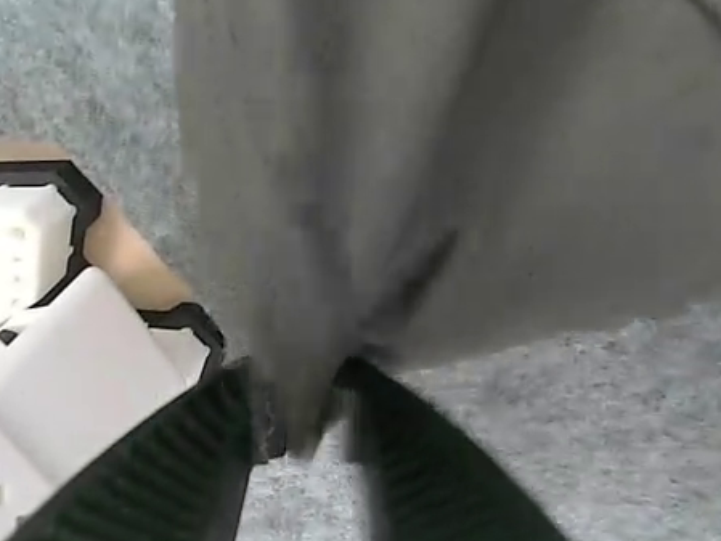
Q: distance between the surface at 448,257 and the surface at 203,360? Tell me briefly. 95 mm
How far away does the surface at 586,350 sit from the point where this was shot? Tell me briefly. I'd say 181 mm.
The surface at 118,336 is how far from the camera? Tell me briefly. Approximately 193 mm.
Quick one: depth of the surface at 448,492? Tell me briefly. About 99 mm from the camera.
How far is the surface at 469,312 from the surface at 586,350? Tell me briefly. approx 39 mm
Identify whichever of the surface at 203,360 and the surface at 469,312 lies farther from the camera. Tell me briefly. The surface at 203,360 is further.
